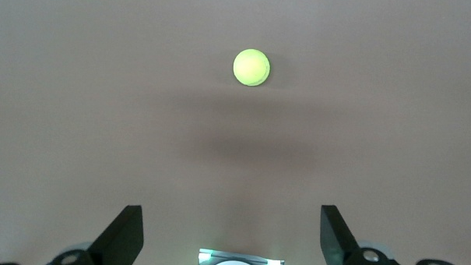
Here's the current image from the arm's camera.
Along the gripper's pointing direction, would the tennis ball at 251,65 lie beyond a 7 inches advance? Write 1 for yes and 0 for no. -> 1
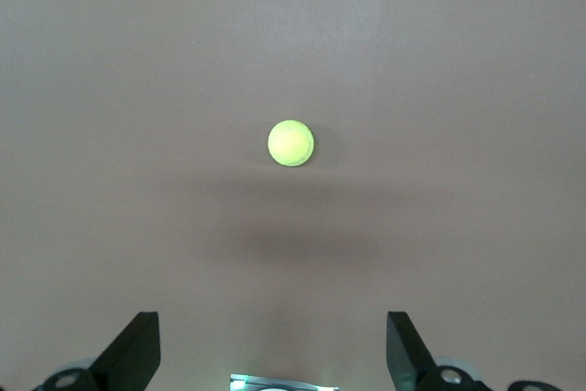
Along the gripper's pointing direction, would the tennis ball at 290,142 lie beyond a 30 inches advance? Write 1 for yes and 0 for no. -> 0
